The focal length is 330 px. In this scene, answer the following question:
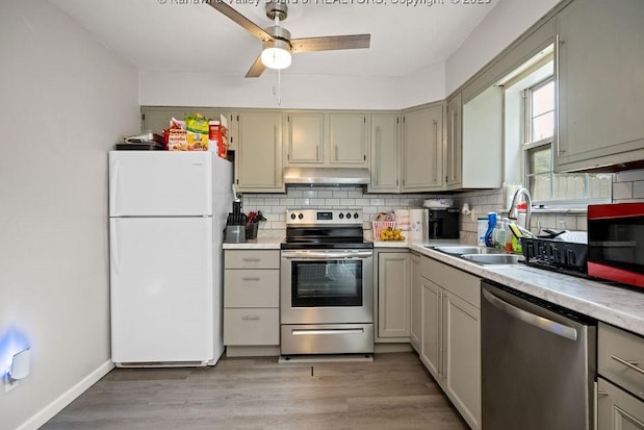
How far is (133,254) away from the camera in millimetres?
2491

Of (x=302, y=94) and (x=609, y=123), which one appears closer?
(x=609, y=123)

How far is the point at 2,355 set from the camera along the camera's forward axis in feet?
5.51

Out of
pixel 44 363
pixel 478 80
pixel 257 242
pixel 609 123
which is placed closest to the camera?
pixel 609 123

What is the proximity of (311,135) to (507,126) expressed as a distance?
1.66m

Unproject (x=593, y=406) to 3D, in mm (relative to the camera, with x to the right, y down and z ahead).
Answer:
(794, 560, 969)

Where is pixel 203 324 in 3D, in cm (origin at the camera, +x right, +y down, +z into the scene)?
(-90, 83, 254)

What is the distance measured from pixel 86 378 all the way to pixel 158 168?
1.53 m

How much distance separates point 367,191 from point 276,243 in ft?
3.41

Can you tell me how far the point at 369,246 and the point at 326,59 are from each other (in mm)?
1638

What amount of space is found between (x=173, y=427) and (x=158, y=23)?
2586mm

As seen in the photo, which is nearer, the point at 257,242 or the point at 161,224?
the point at 161,224

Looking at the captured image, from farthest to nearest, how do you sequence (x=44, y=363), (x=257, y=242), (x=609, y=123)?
1. (x=257, y=242)
2. (x=44, y=363)
3. (x=609, y=123)

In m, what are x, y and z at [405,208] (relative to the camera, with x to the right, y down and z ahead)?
(0.86, -0.07, 3.41)

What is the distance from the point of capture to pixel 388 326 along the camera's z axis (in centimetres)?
280

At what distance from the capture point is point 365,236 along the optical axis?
3429 mm

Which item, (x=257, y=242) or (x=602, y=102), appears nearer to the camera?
(x=602, y=102)

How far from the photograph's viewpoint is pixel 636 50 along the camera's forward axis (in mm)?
1140

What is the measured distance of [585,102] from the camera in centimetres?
135

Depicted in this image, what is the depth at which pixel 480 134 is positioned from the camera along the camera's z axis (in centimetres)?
263

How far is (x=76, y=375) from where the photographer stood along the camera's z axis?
2202 millimetres

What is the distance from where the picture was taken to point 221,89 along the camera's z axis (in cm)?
314

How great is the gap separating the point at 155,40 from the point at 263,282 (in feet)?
6.78
